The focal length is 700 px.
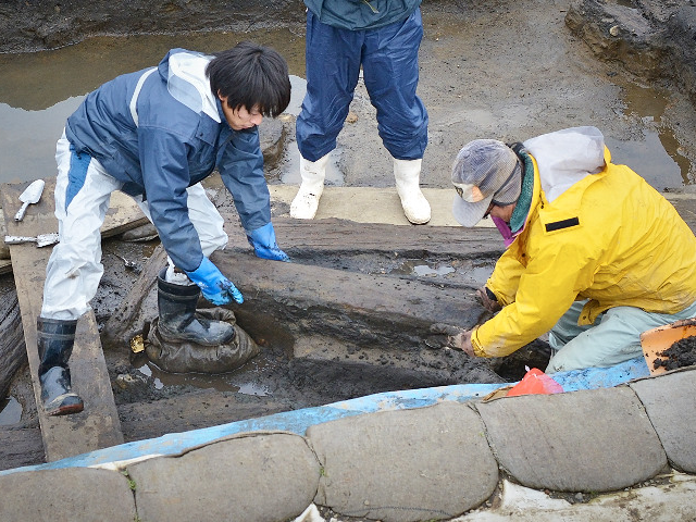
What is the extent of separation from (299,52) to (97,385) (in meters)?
4.41

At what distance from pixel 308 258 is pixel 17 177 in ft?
8.60

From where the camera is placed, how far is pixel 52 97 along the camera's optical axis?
5910 millimetres

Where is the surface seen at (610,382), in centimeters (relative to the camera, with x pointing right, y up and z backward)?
(105, -49, -280)

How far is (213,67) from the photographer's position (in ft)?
8.54

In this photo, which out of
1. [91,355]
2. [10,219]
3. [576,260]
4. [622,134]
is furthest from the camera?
[622,134]

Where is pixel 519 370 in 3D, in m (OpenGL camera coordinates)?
(0.84, -0.54, -3.44)

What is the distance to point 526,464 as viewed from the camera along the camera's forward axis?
7.12ft

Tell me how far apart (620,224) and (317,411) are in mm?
1297

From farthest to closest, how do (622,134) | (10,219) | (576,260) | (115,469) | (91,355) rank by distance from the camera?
(622,134) → (10,219) → (91,355) → (576,260) → (115,469)

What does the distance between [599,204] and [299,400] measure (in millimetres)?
1585

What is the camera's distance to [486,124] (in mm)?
5694

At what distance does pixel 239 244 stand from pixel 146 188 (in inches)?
39.0

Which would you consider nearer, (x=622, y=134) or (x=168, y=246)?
(x=168, y=246)

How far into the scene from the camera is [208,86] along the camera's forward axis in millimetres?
2661

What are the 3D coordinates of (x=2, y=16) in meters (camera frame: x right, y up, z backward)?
(-3.14, 2.22, -6.30)

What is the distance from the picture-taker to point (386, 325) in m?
3.25

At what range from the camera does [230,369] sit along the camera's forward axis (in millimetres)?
3452

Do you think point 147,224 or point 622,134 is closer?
point 147,224

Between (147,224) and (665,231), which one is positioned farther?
(147,224)

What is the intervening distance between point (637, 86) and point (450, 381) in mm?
4204

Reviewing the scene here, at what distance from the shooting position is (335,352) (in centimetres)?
331

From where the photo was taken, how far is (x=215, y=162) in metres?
2.99
